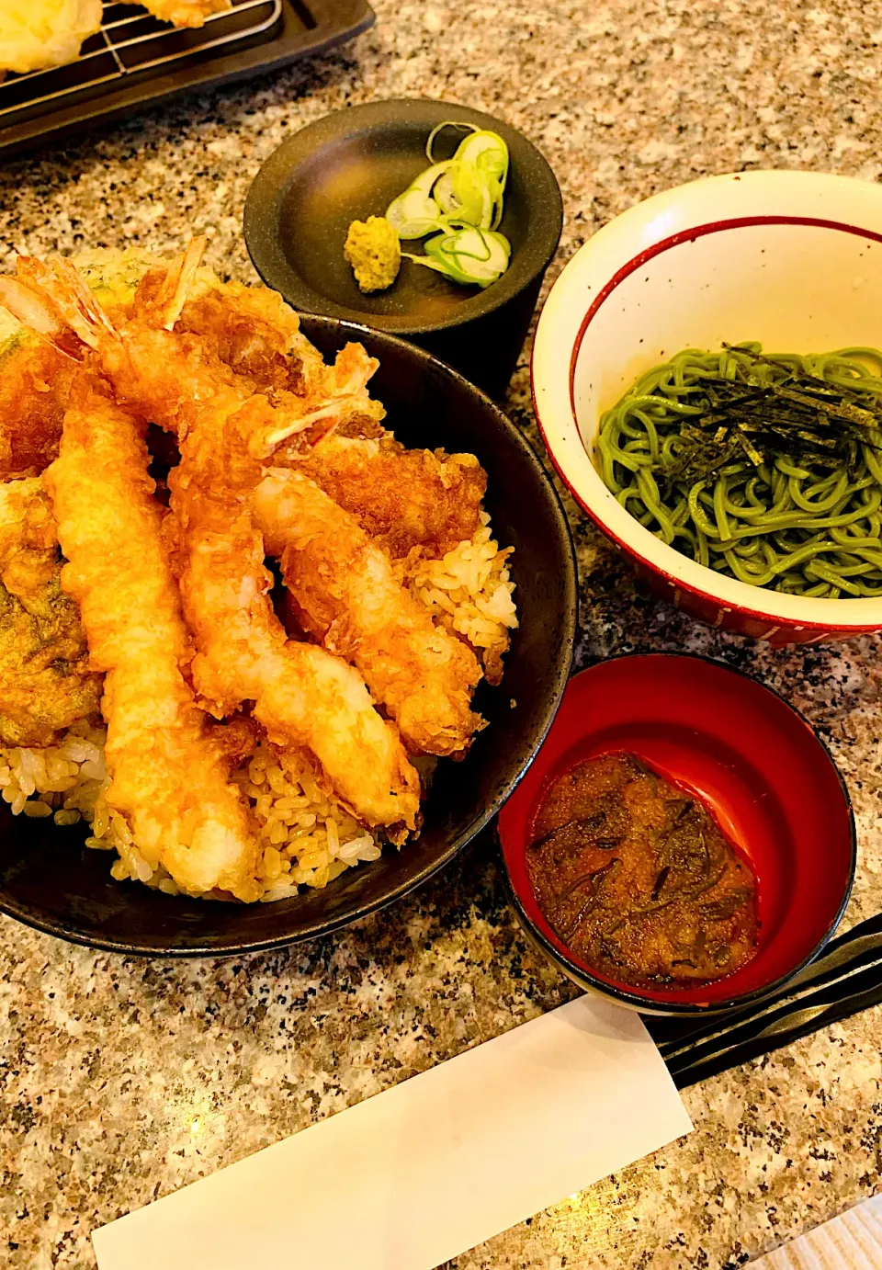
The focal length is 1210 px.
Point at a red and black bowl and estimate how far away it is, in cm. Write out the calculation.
Pixel: (736, 790)
Edge pixels: (589, 668), (820, 950)
Size in the image = sqrt((820 - 589)^2 + (950 - 668)^2) = 365 px
Actual size: about 10.3 cm
Depth = focal length * actual size / size in the image = 1210 * 10.3 / 365 = 34.1 cm
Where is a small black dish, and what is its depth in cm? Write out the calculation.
Pixel: (367, 187)
Edge pixels: (263, 166), (535, 299)
Size in the image = sqrt((535 - 263)^2 + (299 - 166)^2) = 303 px
Actual size: about 10.1 cm
Depth = focal length * actual size / size in the image = 1210 * 10.1 / 303 = 40.3 cm
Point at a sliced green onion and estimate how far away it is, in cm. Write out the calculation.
Pixel: (458, 209)
Edge pixels: (453, 279), (466, 123)
Size in the image = sqrt((466 - 453)^2 + (279 - 123)^2) = 157 px
Actual size: about 5.3 cm
Depth = focal length * actual size / size in the image = 1210 * 5.3 / 157 = 40.8 cm
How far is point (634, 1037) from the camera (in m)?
0.32
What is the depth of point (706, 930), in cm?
31.6
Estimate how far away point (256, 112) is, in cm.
50.2
